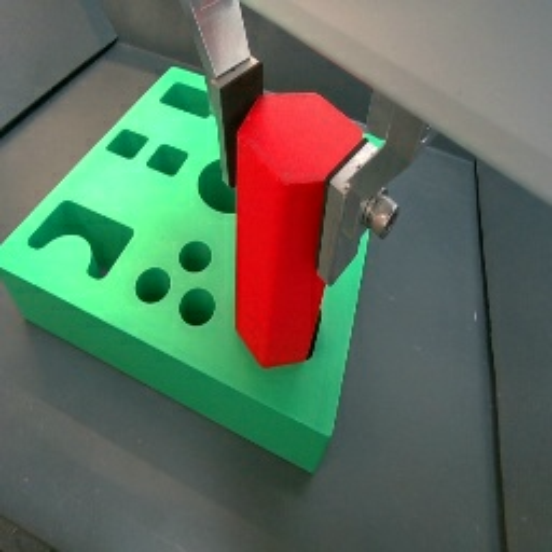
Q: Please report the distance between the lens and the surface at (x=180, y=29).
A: Somewhere near 44.2 centimeters.
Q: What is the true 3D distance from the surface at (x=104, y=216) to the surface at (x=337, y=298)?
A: Somewhere around 17.0 centimeters.
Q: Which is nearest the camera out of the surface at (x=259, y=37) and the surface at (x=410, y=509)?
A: Pretty sure it's the surface at (x=410, y=509).
